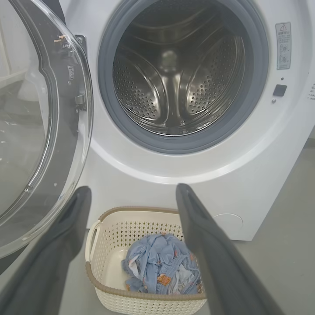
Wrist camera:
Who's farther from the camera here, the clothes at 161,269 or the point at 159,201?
the point at 159,201
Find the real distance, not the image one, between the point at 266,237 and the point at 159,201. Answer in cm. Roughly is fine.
38 centimeters
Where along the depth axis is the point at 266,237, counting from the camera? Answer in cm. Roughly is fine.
71 centimeters
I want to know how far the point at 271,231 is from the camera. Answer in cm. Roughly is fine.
74 centimeters
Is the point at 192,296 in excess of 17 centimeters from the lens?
yes
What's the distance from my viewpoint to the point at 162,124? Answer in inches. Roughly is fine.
21 inches
